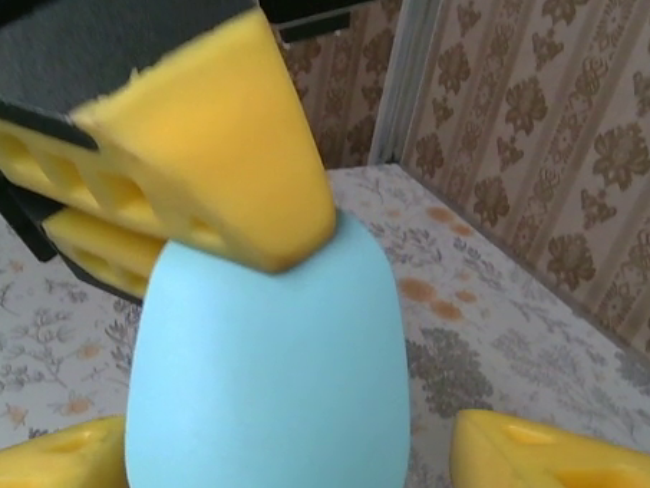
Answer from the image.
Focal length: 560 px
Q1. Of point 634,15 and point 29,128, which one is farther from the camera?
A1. point 634,15

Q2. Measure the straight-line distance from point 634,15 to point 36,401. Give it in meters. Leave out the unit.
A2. 0.657

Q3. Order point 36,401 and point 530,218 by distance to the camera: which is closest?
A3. point 36,401

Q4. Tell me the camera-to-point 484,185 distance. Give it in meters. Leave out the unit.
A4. 0.787

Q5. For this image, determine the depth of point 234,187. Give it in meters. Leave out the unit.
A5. 0.081

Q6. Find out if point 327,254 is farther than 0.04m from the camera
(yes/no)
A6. Yes.

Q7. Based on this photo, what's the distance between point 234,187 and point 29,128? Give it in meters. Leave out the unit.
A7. 0.036

